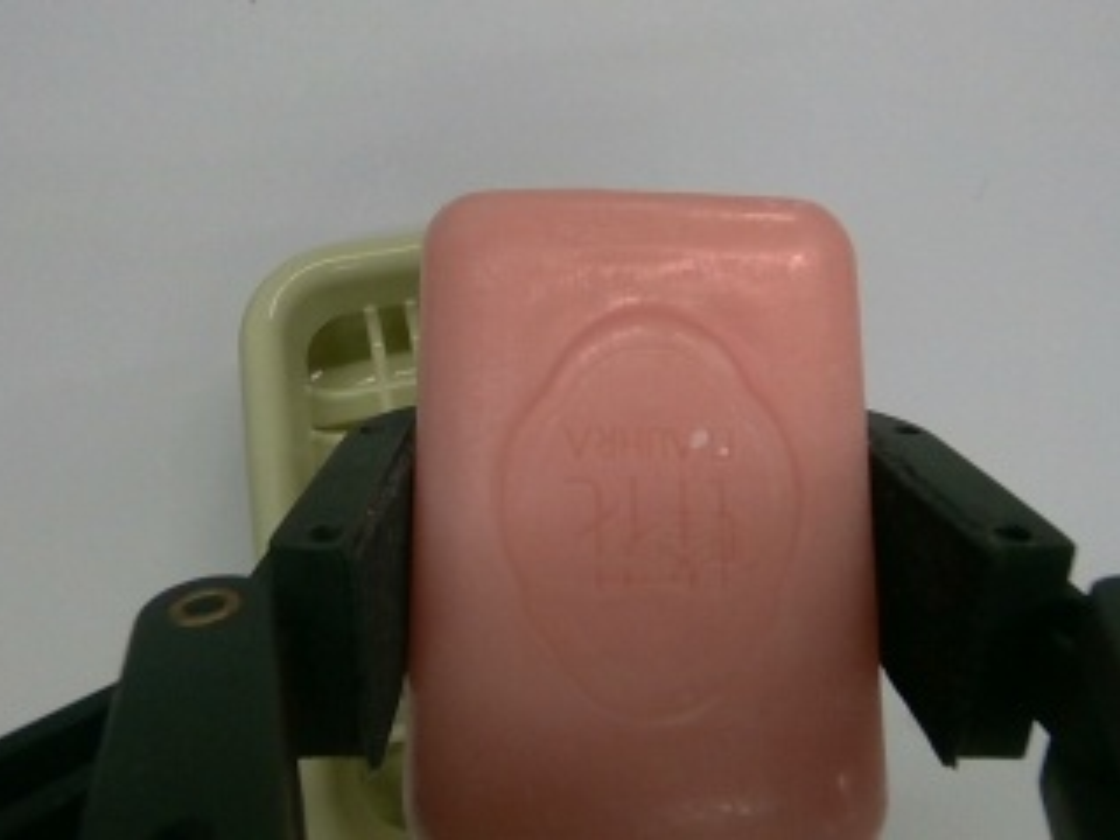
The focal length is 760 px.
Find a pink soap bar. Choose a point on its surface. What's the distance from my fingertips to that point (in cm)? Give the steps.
Where the fingertips would meet: at (618, 463), depth ≈ 11.2 cm
Pink soap bar: at (645, 649), depth ≈ 7.8 cm
Forward = object depth - fingertip depth = 7.8 - 11.2 = -3.4 cm
Right of the fingertips ≈ 0.0 cm
Down from the fingertips ≈ 1.7 cm
Total distance = sqrt(forward^2 + right^2 + down^2) = sqrt((-3.4)^2 + 0.0^2 + 1.7^2) = 3.8 cm
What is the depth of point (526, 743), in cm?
7.7
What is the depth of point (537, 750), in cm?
7.7
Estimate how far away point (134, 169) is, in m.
0.20
